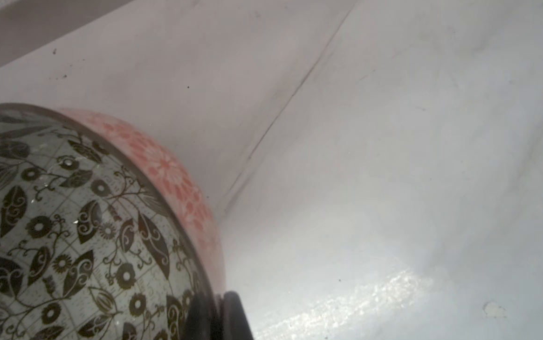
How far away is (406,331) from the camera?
17.5 cm

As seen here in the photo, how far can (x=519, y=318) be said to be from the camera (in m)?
0.18

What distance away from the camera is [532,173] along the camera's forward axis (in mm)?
173

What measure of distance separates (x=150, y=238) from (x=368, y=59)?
132 mm

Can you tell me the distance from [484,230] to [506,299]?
0.03 metres

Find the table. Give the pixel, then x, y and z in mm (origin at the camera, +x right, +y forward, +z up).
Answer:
[452, 151], at (85, 168, 10)

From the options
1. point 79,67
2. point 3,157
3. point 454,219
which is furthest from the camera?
point 454,219

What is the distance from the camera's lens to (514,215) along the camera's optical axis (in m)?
0.17

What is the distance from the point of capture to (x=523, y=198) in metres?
0.17

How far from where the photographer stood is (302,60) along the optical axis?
0.16 m

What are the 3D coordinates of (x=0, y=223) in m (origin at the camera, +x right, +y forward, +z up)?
(-0.108, 0.112, -0.021)

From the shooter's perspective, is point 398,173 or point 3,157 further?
point 398,173

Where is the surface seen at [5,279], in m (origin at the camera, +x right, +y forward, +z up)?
(-0.105, 0.113, -0.041)

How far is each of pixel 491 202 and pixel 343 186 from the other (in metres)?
0.07

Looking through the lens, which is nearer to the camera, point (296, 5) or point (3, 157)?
point (3, 157)

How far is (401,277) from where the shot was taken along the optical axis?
0.17 m

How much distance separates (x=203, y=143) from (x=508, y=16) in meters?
0.16

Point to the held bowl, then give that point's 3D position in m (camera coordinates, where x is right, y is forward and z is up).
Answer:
[63, 249], at (-0.093, 0.131, -0.033)

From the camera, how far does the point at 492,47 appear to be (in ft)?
0.54
